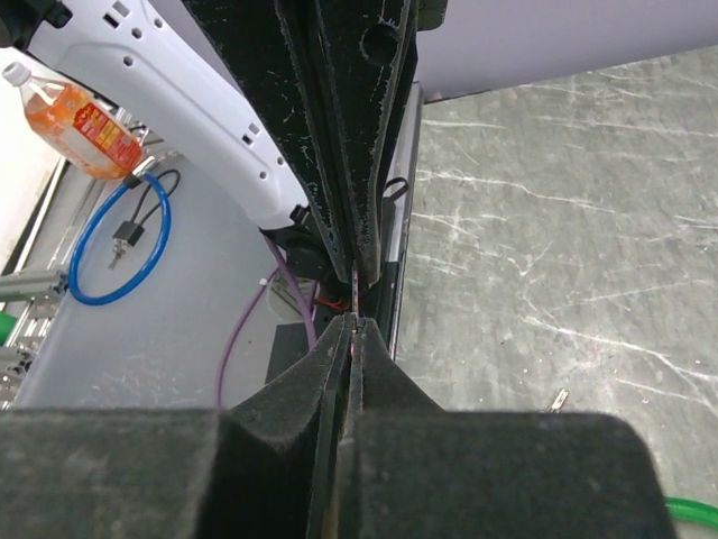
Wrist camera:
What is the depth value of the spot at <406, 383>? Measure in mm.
92 millimetres

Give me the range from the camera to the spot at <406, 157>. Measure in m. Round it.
0.58 metres

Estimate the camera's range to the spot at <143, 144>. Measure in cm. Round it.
85 centimetres

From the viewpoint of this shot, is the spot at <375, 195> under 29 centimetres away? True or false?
True

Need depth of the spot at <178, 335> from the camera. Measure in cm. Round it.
58 centimetres

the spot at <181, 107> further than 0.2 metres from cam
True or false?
True

